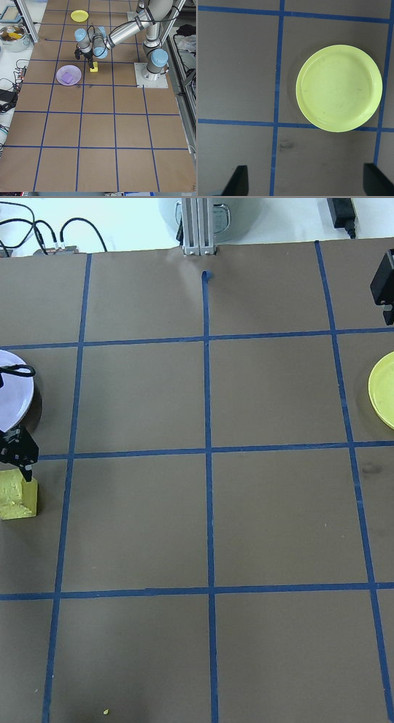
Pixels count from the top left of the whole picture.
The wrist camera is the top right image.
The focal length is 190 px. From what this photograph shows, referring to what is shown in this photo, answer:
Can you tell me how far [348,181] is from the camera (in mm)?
453

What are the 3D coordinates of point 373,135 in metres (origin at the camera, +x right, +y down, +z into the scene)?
(0.179, 0.086, 0.441)

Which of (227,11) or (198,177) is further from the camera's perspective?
(198,177)

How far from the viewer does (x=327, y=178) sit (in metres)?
0.448

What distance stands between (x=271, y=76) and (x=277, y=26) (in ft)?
0.345

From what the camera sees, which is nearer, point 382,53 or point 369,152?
point 382,53

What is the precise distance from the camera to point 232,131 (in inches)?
16.54

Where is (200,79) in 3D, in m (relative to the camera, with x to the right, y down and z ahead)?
(-0.206, -0.039, 0.401)

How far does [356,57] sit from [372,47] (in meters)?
0.044

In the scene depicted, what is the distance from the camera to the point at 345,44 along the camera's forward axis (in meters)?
0.410

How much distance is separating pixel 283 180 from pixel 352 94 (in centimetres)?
25.6

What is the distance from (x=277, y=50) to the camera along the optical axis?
0.403 meters

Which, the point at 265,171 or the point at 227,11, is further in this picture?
the point at 265,171

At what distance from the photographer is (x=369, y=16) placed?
406mm

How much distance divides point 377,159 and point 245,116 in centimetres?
32.3

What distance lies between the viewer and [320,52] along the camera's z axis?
15.64 inches

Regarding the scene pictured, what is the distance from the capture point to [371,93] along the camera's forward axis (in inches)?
16.60
